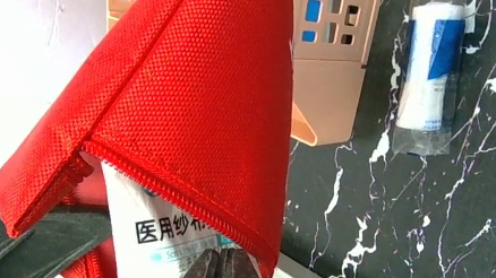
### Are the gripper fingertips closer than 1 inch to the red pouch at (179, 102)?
Nope

